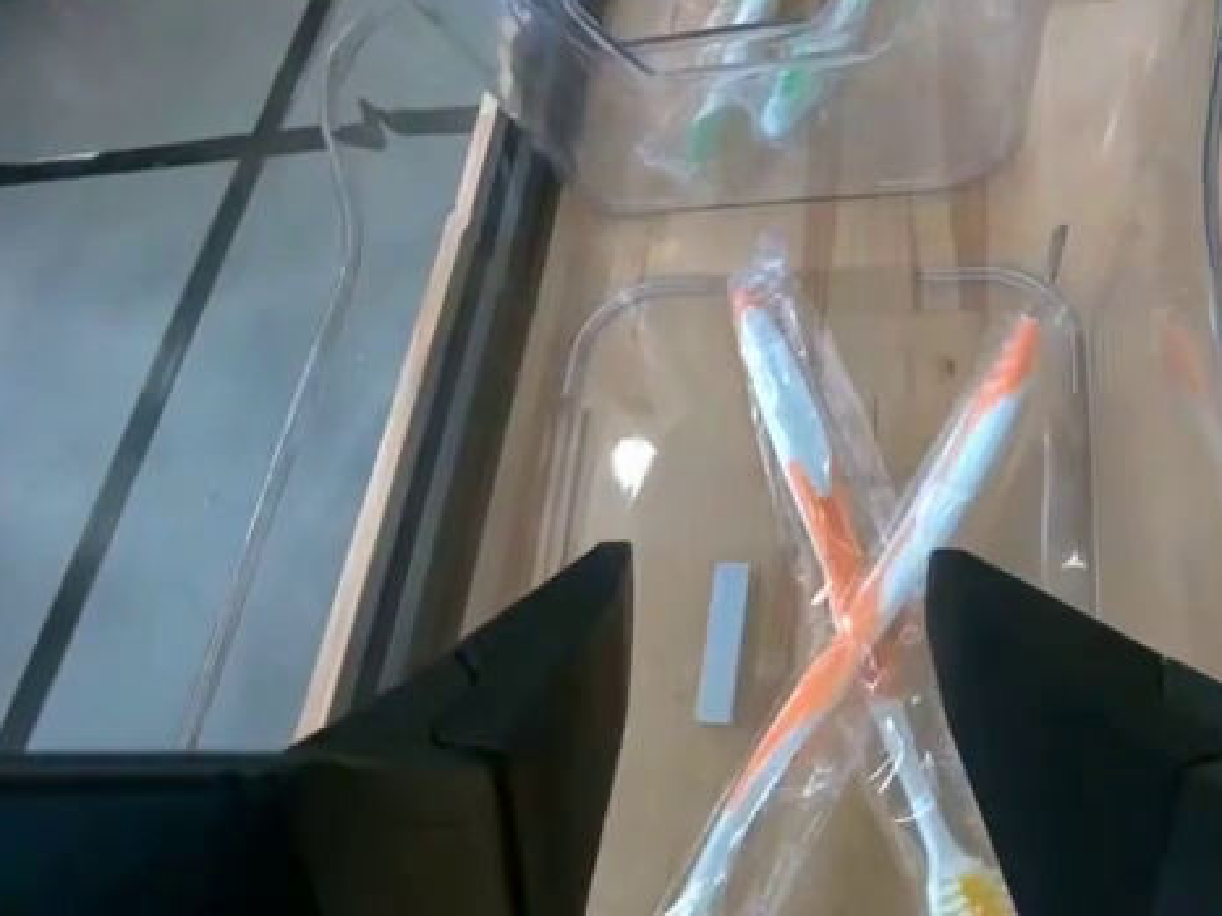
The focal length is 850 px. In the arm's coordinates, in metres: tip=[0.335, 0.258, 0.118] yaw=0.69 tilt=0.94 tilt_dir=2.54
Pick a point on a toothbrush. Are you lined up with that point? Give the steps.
Toothbrush: pixel (959, 469)
Where the gripper would land if lowered straight down: (911, 746)
Offset right in the picture ≈ 0.020 m
Offset up in the picture ≈ 0.063 m
Picture right, in the arm's axes = (cos(yaw), sin(yaw)) = (cos(0.69), sin(0.69)) = (0.771, 0.637)
Picture up, in the arm's axes = (-sin(yaw), cos(yaw)) = (-0.637, 0.771)
Move = offset right × picture right + offset up × picture up = 0.020 × (0.771, 0.637) + 0.063 × (-0.637, 0.771) = (-0.025, 0.061) m
Target = tip + move = (0.335, 0.258) + (-0.025, 0.061) = (0.310, 0.319) m
Distance to move = √((-0.025)² + 0.061²) = 0.066 m
Lined up (within 0.02 m)? 0.066 ≥ 0.02, so no
